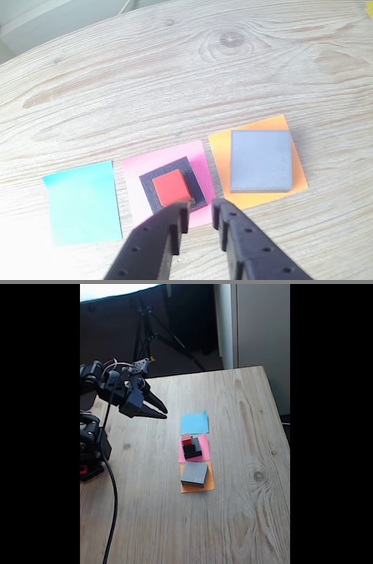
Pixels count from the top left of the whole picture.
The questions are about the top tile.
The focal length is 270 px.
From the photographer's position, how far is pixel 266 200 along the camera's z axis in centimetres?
31.4

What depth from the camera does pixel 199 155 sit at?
34.9 centimetres

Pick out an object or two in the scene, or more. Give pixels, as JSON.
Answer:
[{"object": "bare blue paper square", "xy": [84, 201]}, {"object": "small red cube", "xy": [172, 186]}, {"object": "pink paper square", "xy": [135, 178]}, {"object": "orange paper", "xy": [221, 143]}, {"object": "black block", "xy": [197, 185]}, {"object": "wide flat grey block", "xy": [260, 160]}]
